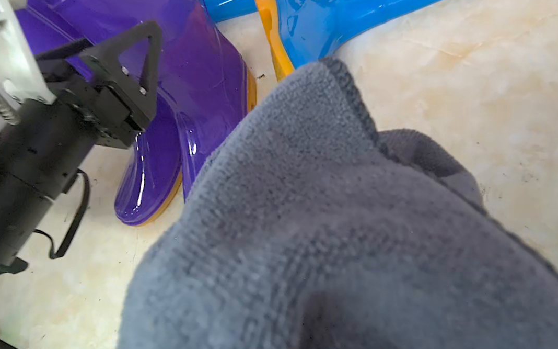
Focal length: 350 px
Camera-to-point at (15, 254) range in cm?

The point at (15, 254) has a depth from the camera of 22.3cm.

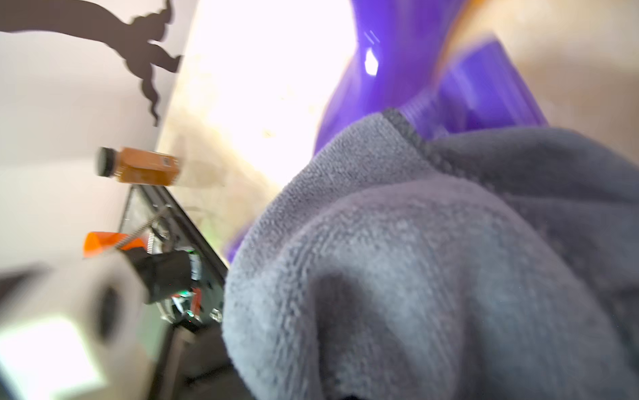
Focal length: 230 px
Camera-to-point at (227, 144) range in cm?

The point at (227, 144) has a depth from the camera of 34.2cm.

